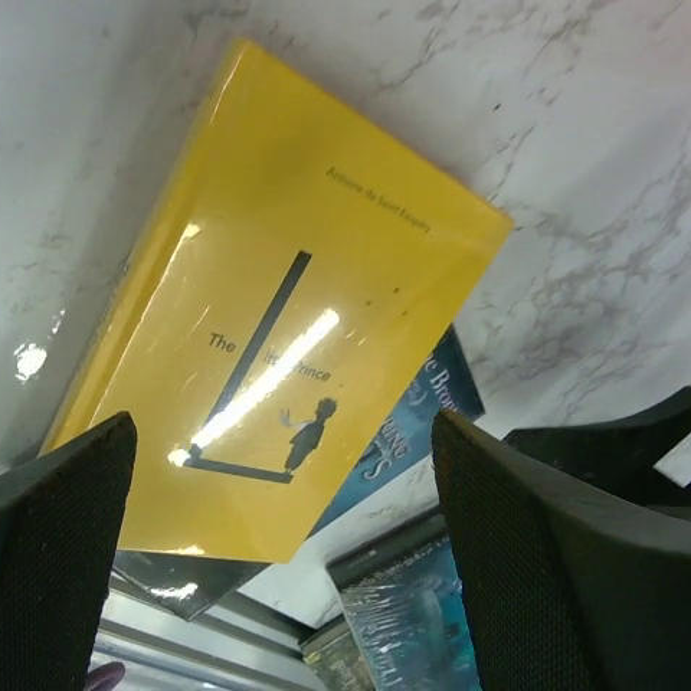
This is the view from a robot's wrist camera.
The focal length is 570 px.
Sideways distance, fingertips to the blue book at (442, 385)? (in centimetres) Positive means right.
+8.9
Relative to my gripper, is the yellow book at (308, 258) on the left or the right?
right
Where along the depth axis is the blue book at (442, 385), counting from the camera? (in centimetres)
31.3
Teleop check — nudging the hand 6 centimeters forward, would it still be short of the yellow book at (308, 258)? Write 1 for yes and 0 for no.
1
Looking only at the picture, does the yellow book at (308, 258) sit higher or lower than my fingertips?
higher
